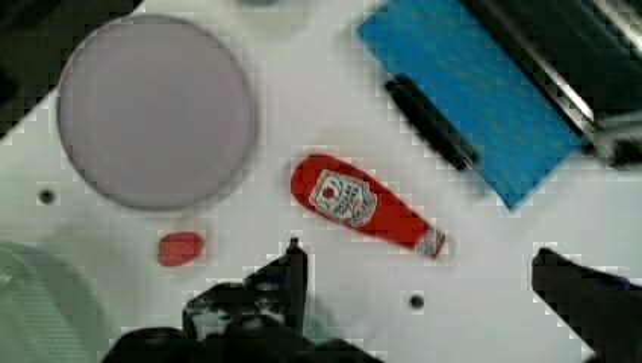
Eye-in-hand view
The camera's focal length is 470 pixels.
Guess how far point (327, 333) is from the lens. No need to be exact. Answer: Around 58 centimeters.
